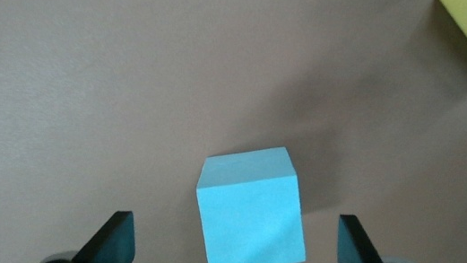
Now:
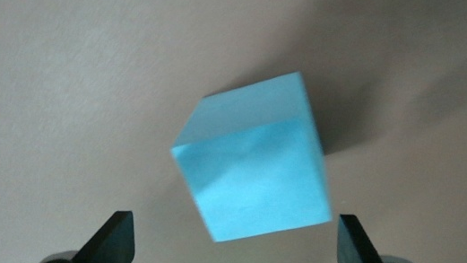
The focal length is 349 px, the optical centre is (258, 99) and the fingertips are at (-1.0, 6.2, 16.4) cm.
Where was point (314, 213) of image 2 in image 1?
[294, 253]
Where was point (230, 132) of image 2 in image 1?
[243, 182]
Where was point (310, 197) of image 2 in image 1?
[293, 240]
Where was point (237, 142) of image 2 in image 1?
[247, 190]
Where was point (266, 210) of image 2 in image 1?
[258, 248]
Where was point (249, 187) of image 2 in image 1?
[248, 228]
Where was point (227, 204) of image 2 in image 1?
[228, 241]
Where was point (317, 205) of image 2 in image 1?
[297, 246]
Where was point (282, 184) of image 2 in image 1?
[274, 227]
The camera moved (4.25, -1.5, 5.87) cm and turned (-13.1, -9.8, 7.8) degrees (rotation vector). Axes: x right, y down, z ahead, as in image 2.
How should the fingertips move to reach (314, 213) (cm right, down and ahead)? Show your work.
In image 1: (294, 253)
Lens distortion: small
Without the rotation = (294, 253) rotated by (13.1, 9.8, -7.8) degrees = (366, 159)
Parallax in y = 159 − 213 = -54 px
Pixels from centre = 159 − 99 = 60 px
Depth = (focal length × move down − pixels from centre × move ahead) ÷ parallax = (349 × (-1.5) − 60 × 5.87) ÷ (-54) = (-523.5 − 352.2) ÷ (-54) = -875.7 ÷ (-54) = 16.2 cm
Right of the camera = (x − centre x) × depth ÷ focal length = (314 − 258) × 16.2 ÷ 349 = 2.6 cm
Down from the camera = (y − centre y) × depth ÷ focal length = (213 − 99) × 16.2 ÷ 349 = 5.3 cm
From the fingertips = (right, down, depth) − fingertips = (2.6, 5.3, 16.2) − (-1.0, 6.2, 16.4) = (3.6, -0.9, -0.2) cm
Is that point where the fingertips would close? maybe
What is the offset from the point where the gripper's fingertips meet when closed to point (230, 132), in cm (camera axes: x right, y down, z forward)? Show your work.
In image 1: (243, 182)
Lens distortion: small
Without the rotation = (243, 182) rotated by (13.1, 9.8, -7.8) degrees = (308, 98)
Parallax in x = 308 − 230 = 78 px
Pixels from centre = 308 − 258 = 50 px
Depth = (focal length × move right − pixels from centre × move ahead) ÷ parallax = (349 × 4.25 − 50 × 5.87) ÷ 78 = (1483.25 − 293.5) ÷ 78 = 1189.75 ÷ 78 = 15.3 cm
Right of the camera = (x − centre x) × depth ÷ focal length = (230 − 258) × 15.3 ÷ 349 = -1.2 cm
Down from the camera = (y − centre y) × depth ÷ focal length = (132 − 99) × 15.3 ÷ 349 = 1.4 cm
From the fingertips = (right, down, depth) − fingertips = (-1.2, 1.4, 15.3) − (-1.0, 6.2, 16.4) = (-0.2, -4.8, -1.1) cm
Is that point where the fingertips would close? no
